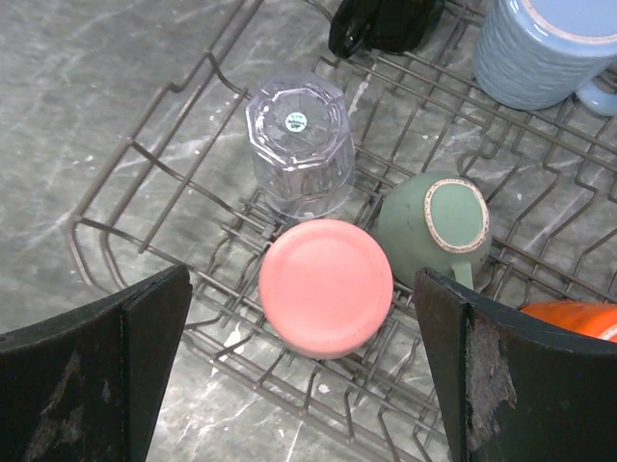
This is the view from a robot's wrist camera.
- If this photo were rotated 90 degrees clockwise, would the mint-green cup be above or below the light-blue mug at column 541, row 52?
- Above.
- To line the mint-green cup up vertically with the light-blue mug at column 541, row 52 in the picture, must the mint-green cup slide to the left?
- No.
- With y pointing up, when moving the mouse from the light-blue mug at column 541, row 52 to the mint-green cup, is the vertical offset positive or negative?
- Negative.
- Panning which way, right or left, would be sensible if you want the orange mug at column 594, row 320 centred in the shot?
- Right.
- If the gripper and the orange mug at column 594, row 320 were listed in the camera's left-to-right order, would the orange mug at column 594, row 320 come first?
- No.
